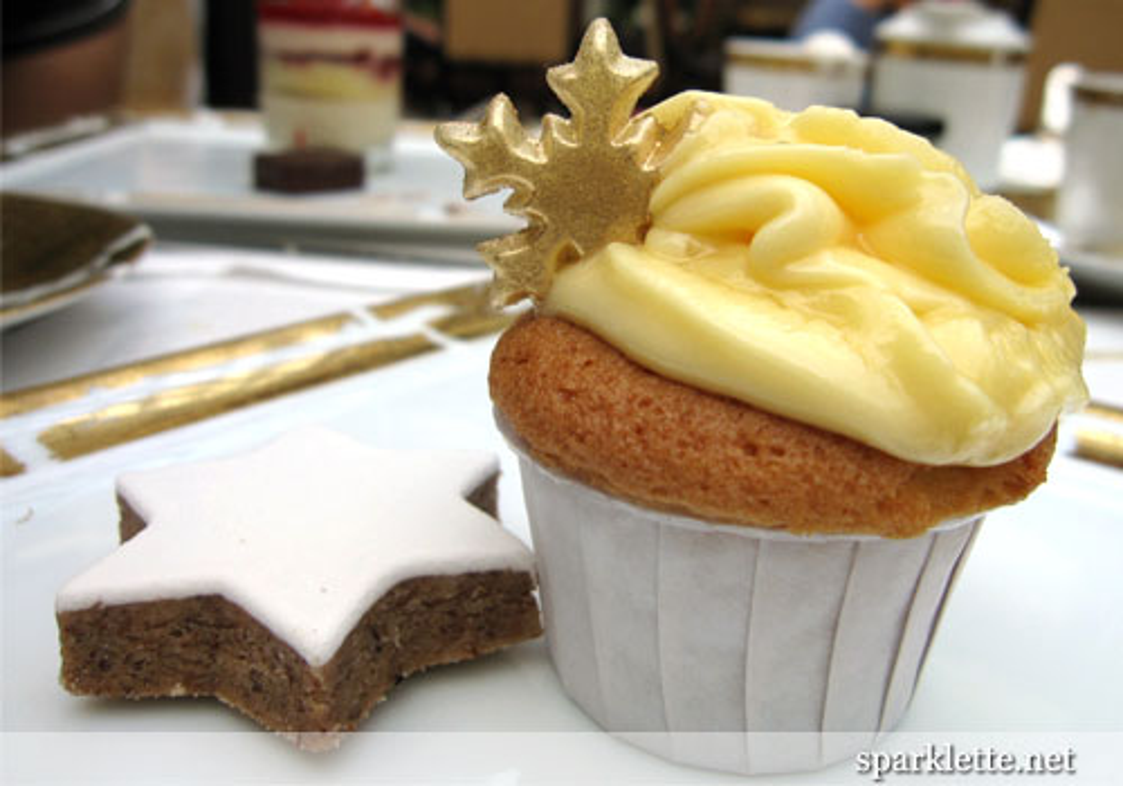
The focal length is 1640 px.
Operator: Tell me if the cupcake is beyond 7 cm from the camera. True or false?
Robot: true
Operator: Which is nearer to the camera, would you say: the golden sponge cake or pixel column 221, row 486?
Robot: the golden sponge cake
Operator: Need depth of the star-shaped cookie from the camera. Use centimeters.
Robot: 18.9 cm
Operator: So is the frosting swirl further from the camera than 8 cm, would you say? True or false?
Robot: true
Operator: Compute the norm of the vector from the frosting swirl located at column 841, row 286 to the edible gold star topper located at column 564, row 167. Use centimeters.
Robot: 3.4 cm
